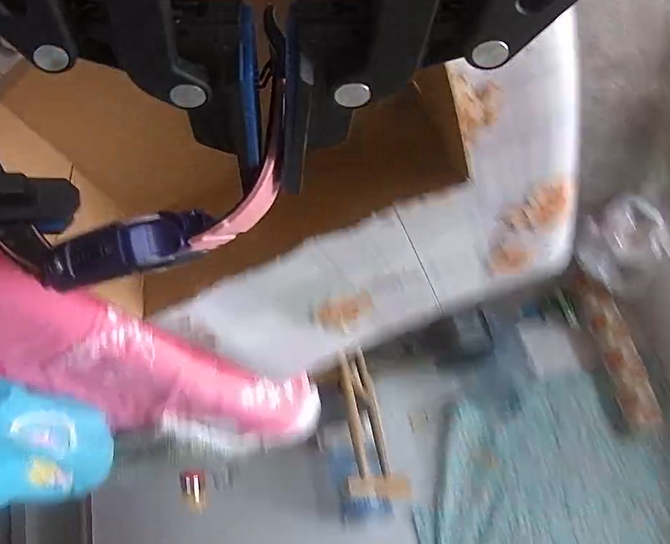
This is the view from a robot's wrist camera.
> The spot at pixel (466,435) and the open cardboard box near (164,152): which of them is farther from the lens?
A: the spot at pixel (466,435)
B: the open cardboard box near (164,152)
A
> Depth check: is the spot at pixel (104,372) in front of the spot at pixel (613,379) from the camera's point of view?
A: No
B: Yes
B
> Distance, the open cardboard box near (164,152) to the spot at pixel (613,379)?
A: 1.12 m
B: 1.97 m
B
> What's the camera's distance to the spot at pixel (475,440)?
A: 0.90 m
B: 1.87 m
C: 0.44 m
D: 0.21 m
B
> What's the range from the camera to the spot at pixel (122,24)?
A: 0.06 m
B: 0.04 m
A
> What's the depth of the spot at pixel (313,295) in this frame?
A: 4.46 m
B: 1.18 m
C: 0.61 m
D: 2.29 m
C
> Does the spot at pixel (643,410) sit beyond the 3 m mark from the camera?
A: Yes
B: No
B
